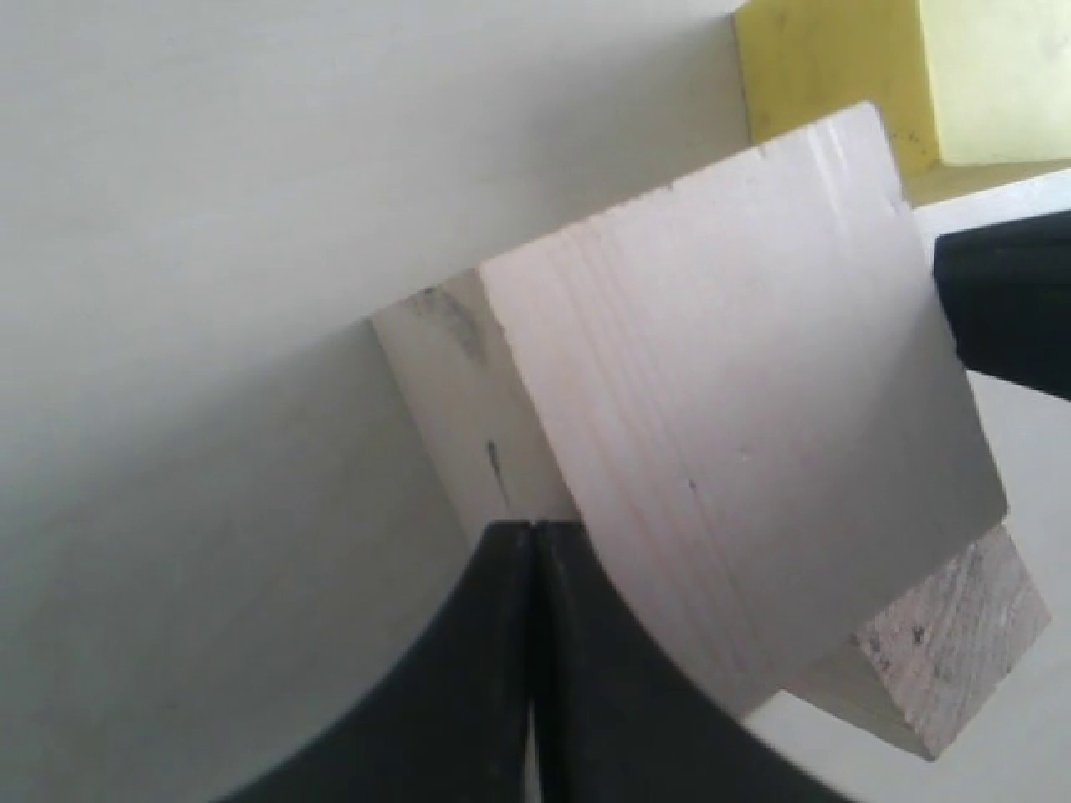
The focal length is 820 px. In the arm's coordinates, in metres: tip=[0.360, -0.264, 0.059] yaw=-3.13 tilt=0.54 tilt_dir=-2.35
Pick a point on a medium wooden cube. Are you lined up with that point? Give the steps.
Medium wooden cube: at (939, 653)
Spot straight below the gripper: (408, 505)
Gap right in the picture ≈ 0.106 m
Gap up in the picture ≈ -0.030 m
Picture right, in the arm's axes = (cos(yaw), sin(yaw)) = (cos(-3.13), sin(-3.13)) = (-1.000, -0.012)
Picture up, in the arm's axes = (-sin(yaw), cos(yaw)) = (0.012, -1.000)
Move = gap right × picture right + gap up × picture up = 0.106 × (-1.000, -0.012) + (-0.030) × (0.012, -1.000) = (-0.106, 0.029) m
Target = tip + move = (0.360, -0.264) + (-0.106, 0.029) = (0.254, -0.235) m
Length of the move = √((-0.106)² + 0.029²) = 0.110 m
Lined up (within 0.02 m)? 0.110 ≥ 0.02, so no
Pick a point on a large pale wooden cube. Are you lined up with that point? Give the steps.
Large pale wooden cube: at (737, 404)
Spot straight below the gripper: (408, 505)
Gap right in the picture ≈ 0.032 m
Gap up in the picture ≈ 0.026 m
Picture right, in the arm's axes = (cos(yaw), sin(yaw)) = (cos(-3.13), sin(-3.13)) = (-1.000, -0.012)
Picture up, in the arm's axes = (-sin(yaw), cos(yaw)) = (0.012, -1.000)
Move = gap right × picture right + gap up × picture up = 0.032 × (-1.000, -0.012) + 0.026 × (0.012, -1.000) = (-0.032, -0.026) m
Target = tip + move = (0.360, -0.264) + (-0.032, -0.026) = (0.328, -0.290) m
Length of the move = √((-0.032)² + (-0.026)²) = 0.041 m
Lined up (within 0.02 m)? 0.041 ≥ 0.02, so no
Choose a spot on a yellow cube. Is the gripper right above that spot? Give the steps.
Yellow cube: at (897, 77)
Spot straight below the gripper: (408, 505)
Gap right in the picture ≈ 0.096 m
Gap up in the picture ≈ 0.096 m
Picture right, in the arm's axes = (cos(yaw), sin(yaw)) = (cos(-3.13), sin(-3.13)) = (-1.000, -0.012)
Picture up, in the arm's axes = (-sin(yaw), cos(yaw)) = (0.012, -1.000)
Move = gap right × picture right + gap up × picture up = 0.096 × (-1.000, -0.012) + 0.096 × (0.012, -1.000) = (-0.095, -0.097) m
Target = tip + move = (0.360, -0.264) + (-0.095, -0.097) = (0.265, -0.361) m
Length of the move = √((-0.095)² + (-0.097)²) = 0.136 m
Lined up (within 0.02 m)? 0.136 ≥ 0.02, so no
